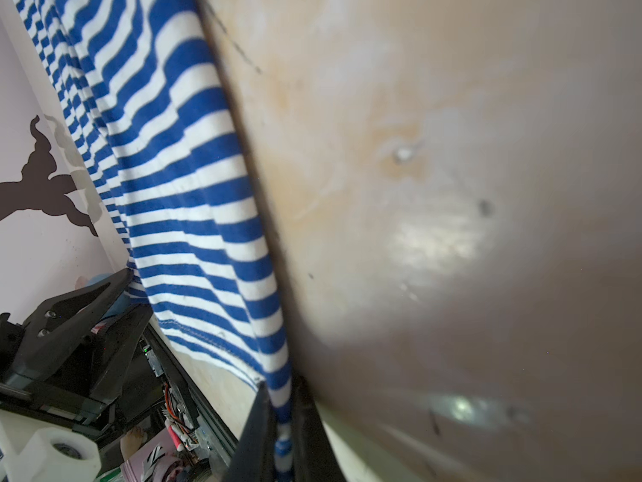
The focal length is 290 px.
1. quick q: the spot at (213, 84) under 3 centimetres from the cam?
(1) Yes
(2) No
(2)
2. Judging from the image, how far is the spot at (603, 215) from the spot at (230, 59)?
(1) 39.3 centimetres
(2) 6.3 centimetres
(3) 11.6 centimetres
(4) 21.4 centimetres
(2)
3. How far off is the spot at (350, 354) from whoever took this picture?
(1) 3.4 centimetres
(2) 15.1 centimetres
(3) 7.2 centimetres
(3)
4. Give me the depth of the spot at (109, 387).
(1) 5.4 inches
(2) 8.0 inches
(2)
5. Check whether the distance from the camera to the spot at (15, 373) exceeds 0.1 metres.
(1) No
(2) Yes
(2)
